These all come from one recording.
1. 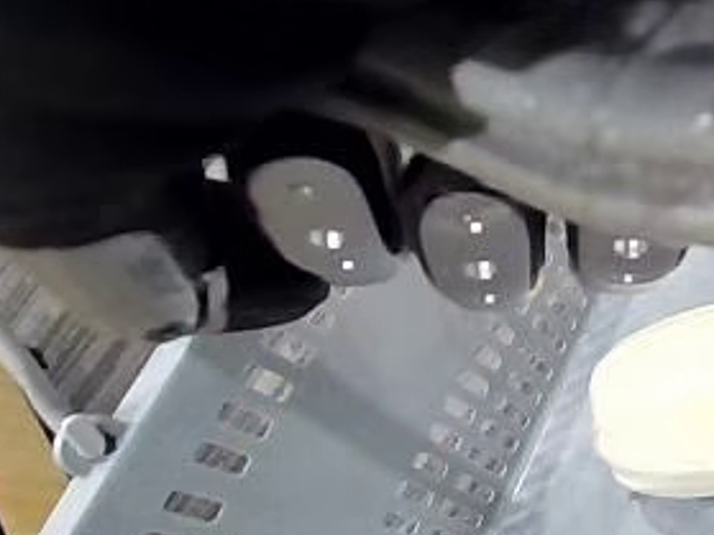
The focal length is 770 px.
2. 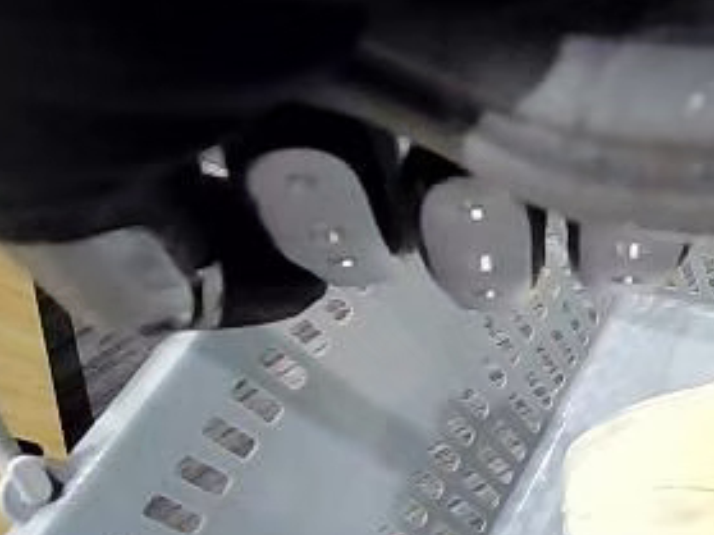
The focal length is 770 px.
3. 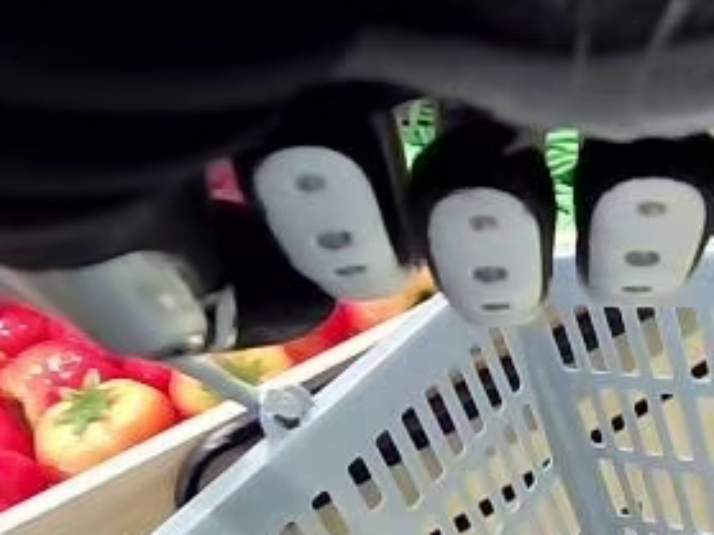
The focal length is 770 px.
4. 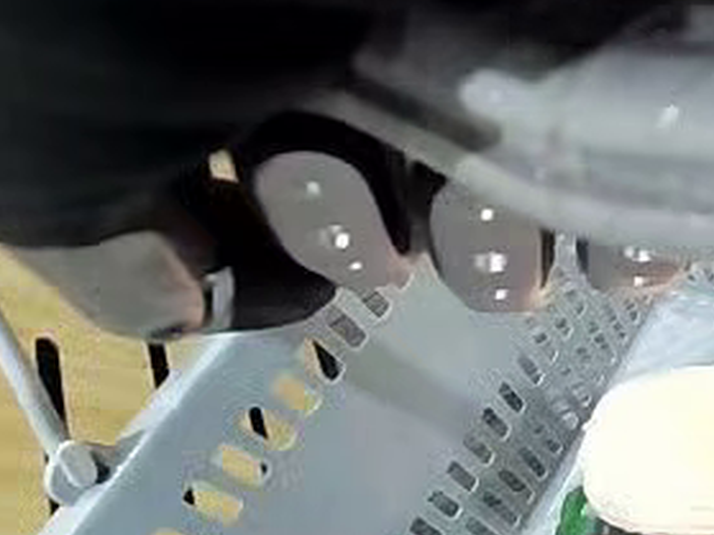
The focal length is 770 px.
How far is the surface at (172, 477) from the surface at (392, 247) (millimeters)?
around 150 mm
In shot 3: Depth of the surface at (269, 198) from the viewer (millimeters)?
around 86 mm
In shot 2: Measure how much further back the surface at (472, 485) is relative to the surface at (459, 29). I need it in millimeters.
around 265 mm
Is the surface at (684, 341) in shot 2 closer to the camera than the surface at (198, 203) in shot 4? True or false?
false
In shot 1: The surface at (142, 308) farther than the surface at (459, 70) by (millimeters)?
around 34 mm
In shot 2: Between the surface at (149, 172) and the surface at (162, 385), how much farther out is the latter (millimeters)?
around 141 mm
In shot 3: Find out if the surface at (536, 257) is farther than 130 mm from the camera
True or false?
false
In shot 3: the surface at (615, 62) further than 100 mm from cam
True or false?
false
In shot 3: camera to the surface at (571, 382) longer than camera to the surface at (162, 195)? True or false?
true
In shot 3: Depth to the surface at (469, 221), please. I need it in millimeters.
around 85 mm
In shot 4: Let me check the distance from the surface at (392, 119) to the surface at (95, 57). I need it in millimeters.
around 24 mm
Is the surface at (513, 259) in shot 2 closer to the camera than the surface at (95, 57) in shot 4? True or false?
false
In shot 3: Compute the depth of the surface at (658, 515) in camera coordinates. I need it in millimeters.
around 324 mm
